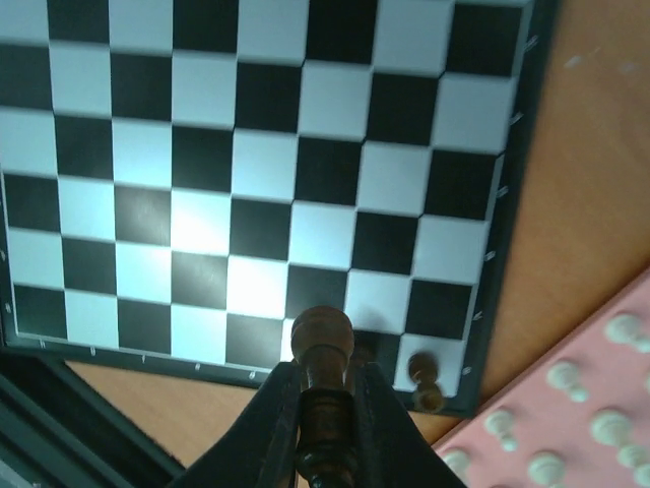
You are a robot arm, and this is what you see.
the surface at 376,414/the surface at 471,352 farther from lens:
the surface at 471,352
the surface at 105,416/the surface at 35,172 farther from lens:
the surface at 105,416
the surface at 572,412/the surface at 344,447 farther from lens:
the surface at 572,412
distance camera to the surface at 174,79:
0.190 m
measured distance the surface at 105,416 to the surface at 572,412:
0.307 m
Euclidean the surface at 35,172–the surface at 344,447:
0.219 m
